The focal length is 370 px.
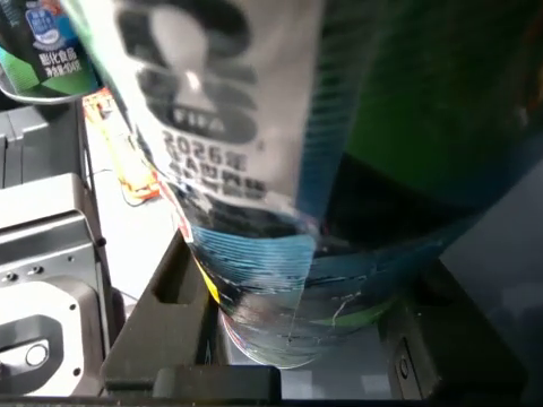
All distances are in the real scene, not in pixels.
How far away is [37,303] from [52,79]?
9.40 inches

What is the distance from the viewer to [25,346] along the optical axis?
32.3 centimetres

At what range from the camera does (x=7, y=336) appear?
323mm

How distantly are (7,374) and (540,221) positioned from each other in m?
0.419

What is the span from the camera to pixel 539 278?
205 millimetres

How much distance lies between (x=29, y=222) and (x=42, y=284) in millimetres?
66

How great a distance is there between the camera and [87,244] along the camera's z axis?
393mm

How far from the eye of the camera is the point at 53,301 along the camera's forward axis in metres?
0.336

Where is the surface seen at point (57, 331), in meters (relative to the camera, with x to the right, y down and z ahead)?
(-0.192, 0.115, 0.326)

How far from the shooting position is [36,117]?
431mm

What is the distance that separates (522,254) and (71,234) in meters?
0.394

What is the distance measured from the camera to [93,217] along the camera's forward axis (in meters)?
0.404

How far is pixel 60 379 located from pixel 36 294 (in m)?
0.083

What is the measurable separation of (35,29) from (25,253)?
0.934 feet

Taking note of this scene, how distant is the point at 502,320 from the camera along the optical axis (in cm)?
20.0

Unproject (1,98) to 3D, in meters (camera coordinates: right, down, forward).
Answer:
(-0.311, -0.121, 0.418)

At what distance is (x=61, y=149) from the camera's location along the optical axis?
41.2 cm

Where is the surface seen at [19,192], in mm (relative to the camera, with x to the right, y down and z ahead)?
(-264, -11, 381)
